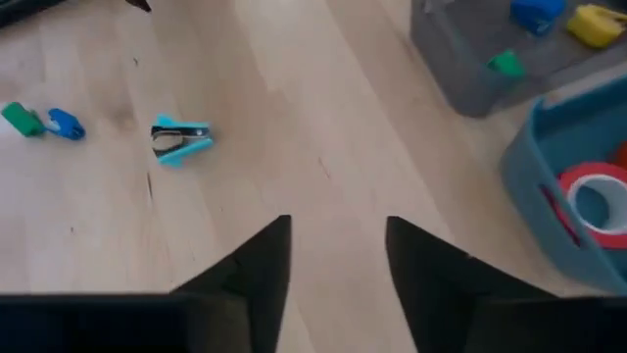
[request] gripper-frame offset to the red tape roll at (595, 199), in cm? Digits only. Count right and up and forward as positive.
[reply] [21.0, -4.8, 12.9]
